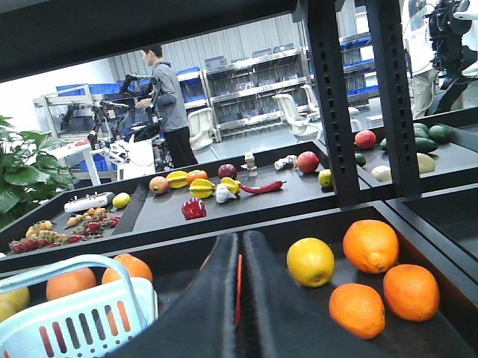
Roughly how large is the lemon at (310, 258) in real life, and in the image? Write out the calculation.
Real span ~ 8.8 cm
Opposite edges: (310, 237), (310, 286)
Apparent span = 286 - 237 = 49 px
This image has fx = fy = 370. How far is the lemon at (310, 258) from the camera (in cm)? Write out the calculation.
Distance from the camera = focal length * real span / apparent span = 370 * 8.8 / 49 = 66.4 cm
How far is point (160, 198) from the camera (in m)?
1.65
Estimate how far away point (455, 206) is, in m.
0.76
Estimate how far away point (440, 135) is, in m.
1.46
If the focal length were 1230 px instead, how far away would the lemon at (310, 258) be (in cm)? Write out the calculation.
Distance from the camera = focal length * real span / apparent span = 1230 * 8.8 / 49 = 220.9 cm
